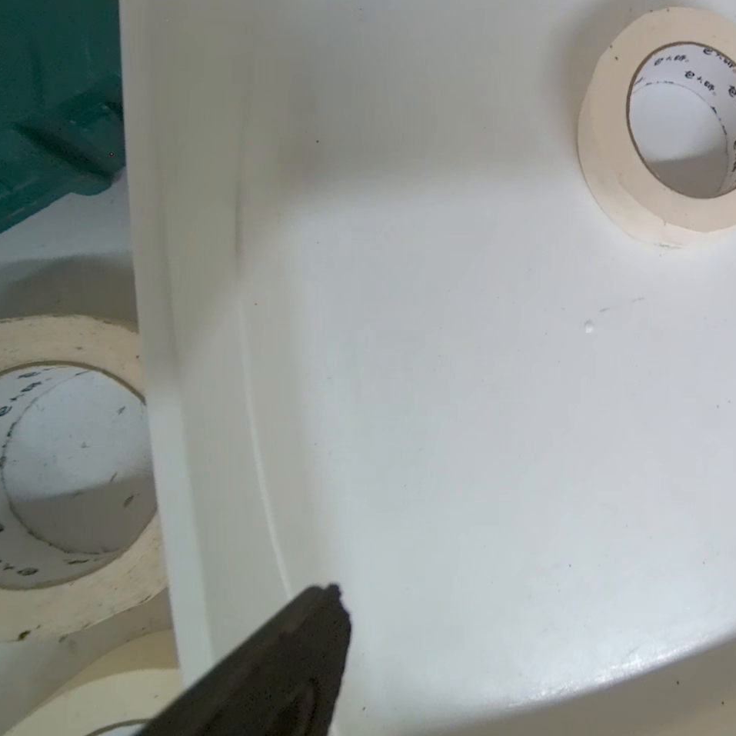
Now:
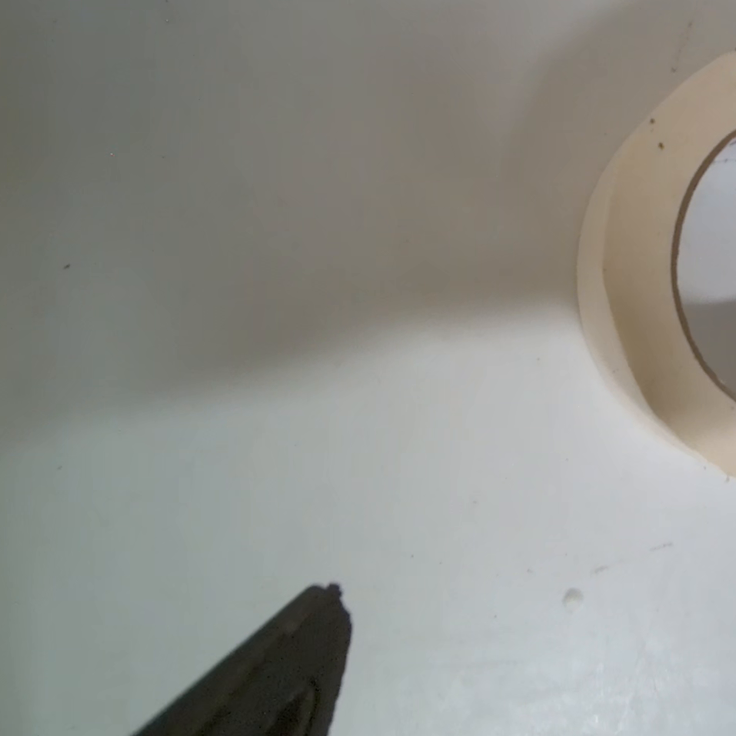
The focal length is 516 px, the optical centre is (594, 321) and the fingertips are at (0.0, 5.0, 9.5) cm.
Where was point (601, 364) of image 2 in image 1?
[595, 189]
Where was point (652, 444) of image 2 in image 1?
[627, 241]
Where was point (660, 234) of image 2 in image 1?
[619, 101]
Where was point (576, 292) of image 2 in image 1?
[578, 153]
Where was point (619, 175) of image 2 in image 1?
[596, 80]
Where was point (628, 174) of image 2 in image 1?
[601, 73]
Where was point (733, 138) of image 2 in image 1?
[654, 55]
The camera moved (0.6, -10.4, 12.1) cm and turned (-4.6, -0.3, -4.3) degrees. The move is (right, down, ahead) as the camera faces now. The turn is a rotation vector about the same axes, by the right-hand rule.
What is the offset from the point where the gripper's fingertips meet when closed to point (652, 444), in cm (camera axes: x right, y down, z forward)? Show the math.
Same point in image 1: (627, 241)
Lens distortion: small
Without the rotation = (627, 241) rotated by (4.6, 0.3, 4.3) degrees = (638, 201)
Disparity in y = 201 - 444 = -243 px
Pixels from centre = 201 - 321 = -120 px
Depth = (focal length * move down - pixels from centre * move ahead) / disparity = (516 * (-10.4) - (-120) * 12.1) / (-243) = (-5366.4 - (-1452)) / (-243) = -3914.4 / (-243) = 16.1 cm
Right of the camera ~ 1.8 cm
Down from the camera ~ 3.6 cm
From the fingertips = (right, down, depth) - fingertips = (1.8, 3.6, 16.1) - (0.0, 5.0, 9.5) = (1.8, -1.4, 6.6) cm
Between the fingers? no
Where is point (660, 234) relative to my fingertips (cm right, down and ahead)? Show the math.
Same point in image 1: (619, 101)
Lens distortion: small, but non-square pixels can throw off triangulation
Depth by eye ~ 13.5 cm
Right of the camera ~ 1.7 cm
Down from the camera ~ -2.1 cm
From the fingertips = (right, down, depth) - fingertips = (1.7, -2.1, 13.5) - (0.0, 5.0, 9.5) = (1.7, -7.1, 4.0) cm
Between the fingers? no
